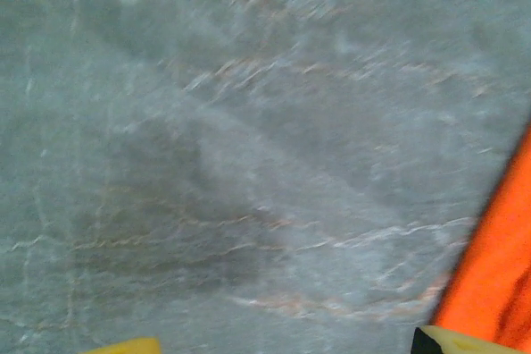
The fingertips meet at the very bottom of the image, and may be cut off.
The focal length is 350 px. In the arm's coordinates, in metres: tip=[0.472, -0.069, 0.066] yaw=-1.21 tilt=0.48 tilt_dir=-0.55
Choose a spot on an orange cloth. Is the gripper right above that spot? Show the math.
Orange cloth: pixel (526, 250)
Going straight down, the gripper lands at: (239, 285)
Gap right in the picture ≈ 0.151 m
Gap up in the picture ≈ 0.000 m
Picture right, in the arm's axes = (cos(yaw), sin(yaw)) = (cos(-1.21), sin(-1.21)) = (0.353, -0.936)
Picture up, in the arm's axes = (-sin(yaw), cos(yaw)) = (0.936, 0.353)
Move = gap right * picture right + gap up * picture up = 0.151 * (0.353, -0.936) + 0.000 * (0.936, 0.353) = (0.053, -0.141) m
New position = tip + move = (0.472, -0.069) + (0.053, -0.141) = (0.525, -0.210) m
Length of the move = sqrt(0.053^2 + (-0.141)^2) = 0.151 m
Lined up (within 0.02 m)? 0.151 >= 0.02, so no
